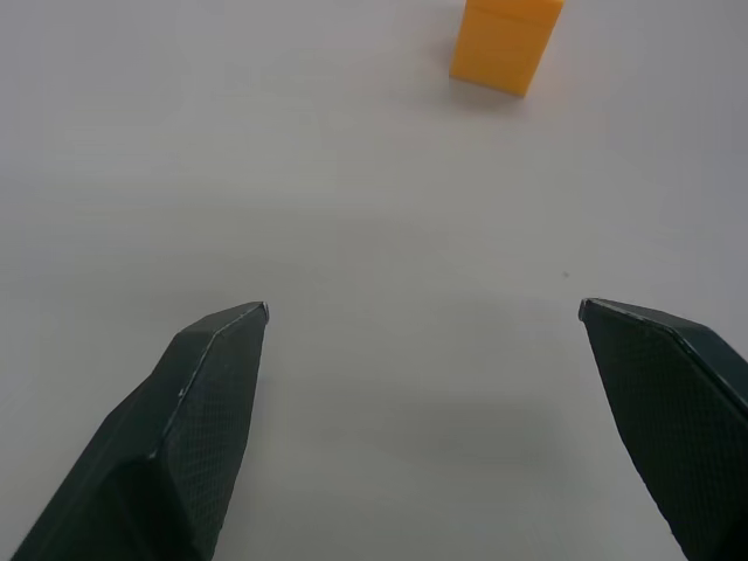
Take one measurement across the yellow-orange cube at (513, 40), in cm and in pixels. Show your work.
Real size ≈ 2.9 cm
Endpoints: (460, 25), (545, 49)
Apparent size = √((545 − 460)² + (49 − 25)²) = 88 px
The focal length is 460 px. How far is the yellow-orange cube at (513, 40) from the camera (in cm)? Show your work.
Distance = focal length × real size / apparent size = 460 × 2.9 / 88 = 15.2 cm
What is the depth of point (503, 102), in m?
0.158
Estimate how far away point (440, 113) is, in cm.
15.1
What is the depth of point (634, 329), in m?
0.080
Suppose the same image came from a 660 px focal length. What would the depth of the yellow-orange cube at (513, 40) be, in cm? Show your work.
Distance = focal length × real size / apparent size = 660 × 2.9 / 88 = 21.8 cm
